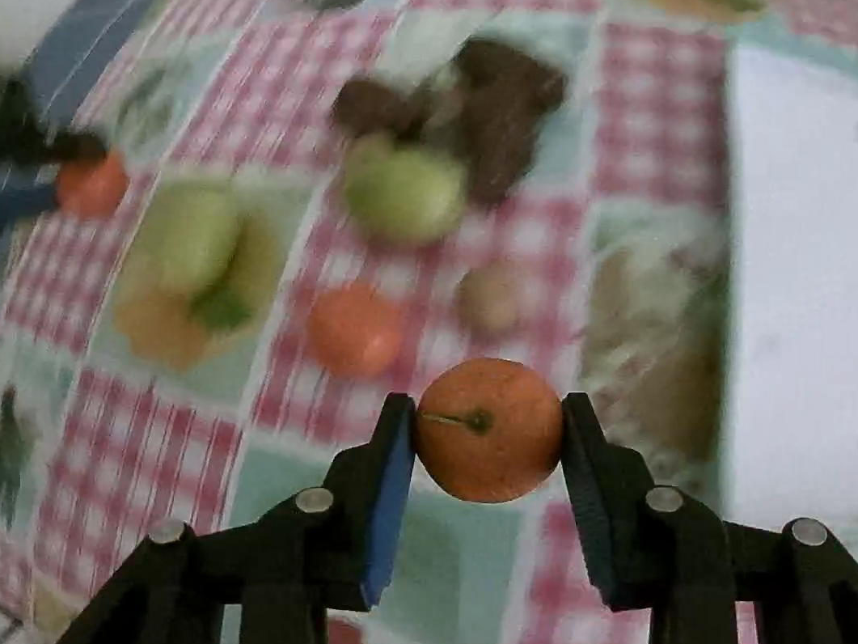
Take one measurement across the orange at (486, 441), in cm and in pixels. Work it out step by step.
Physical size ≈ 3.4 cm
Edge pixels: (479, 501), (498, 359)
Size in the image = √((498 - 479)² + (501 - 359)²) = 143 px
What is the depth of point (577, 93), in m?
0.236
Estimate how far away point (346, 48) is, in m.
0.270
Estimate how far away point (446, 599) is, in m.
0.150
